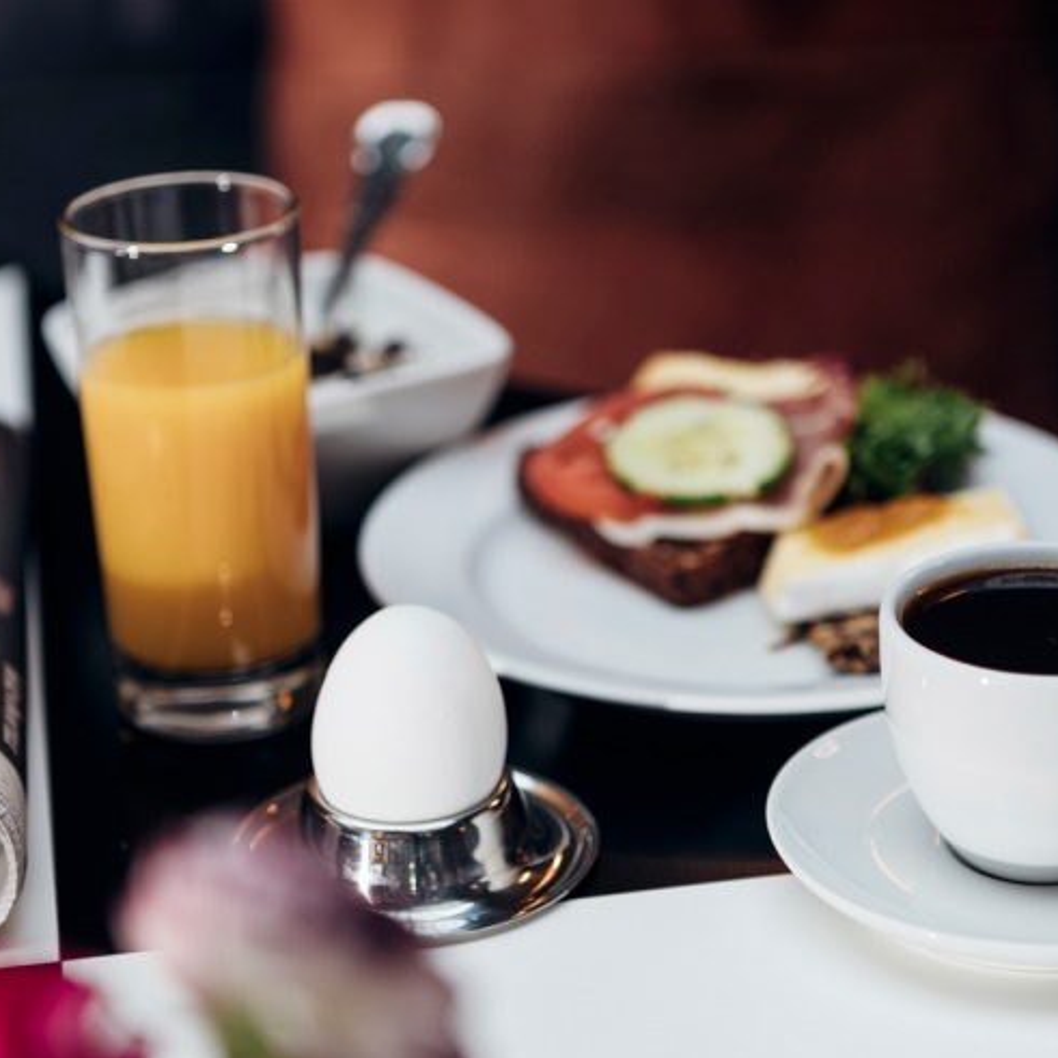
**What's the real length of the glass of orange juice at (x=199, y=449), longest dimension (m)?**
That's around 0.146 metres.

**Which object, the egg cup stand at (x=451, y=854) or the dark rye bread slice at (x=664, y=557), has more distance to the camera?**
The farther one is the dark rye bread slice.

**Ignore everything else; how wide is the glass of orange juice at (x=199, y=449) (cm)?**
5.7 centimetres

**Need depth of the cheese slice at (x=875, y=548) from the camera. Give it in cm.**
I'd say 80.1 centimetres.

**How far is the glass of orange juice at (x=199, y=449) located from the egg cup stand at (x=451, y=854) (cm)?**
Roughly 13.3 centimetres.

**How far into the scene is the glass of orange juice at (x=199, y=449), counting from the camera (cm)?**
Depth: 73.0 centimetres.

